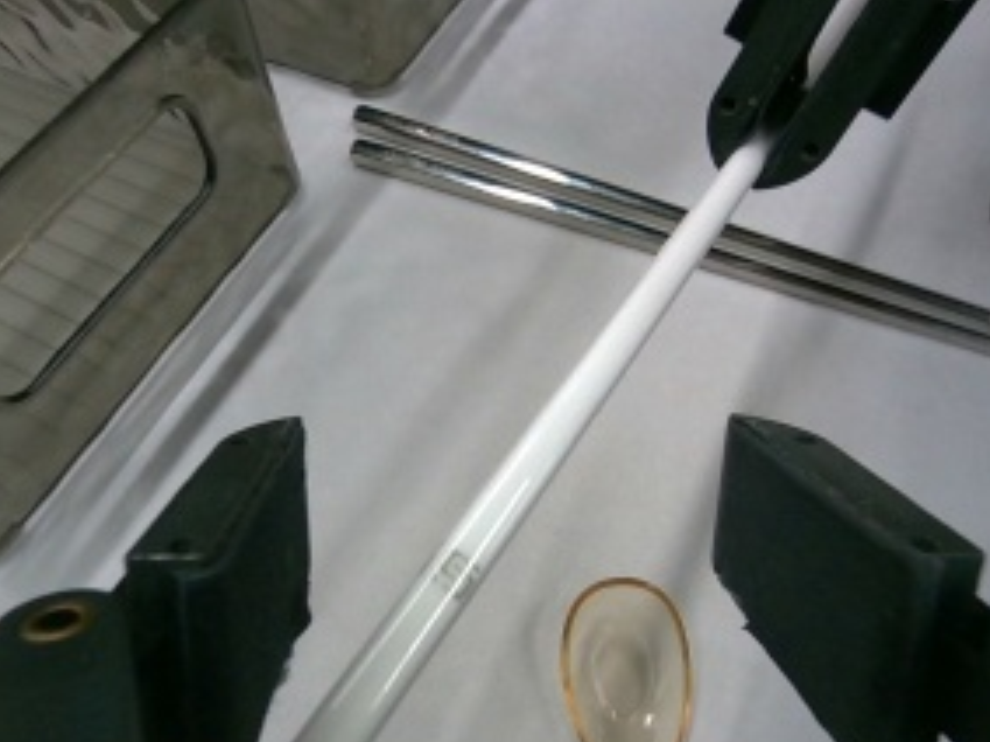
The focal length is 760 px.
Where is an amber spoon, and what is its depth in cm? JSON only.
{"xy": [624, 670], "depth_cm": 17.0}
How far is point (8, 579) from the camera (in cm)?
19.1
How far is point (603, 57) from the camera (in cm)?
26.7
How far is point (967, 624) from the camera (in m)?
0.067
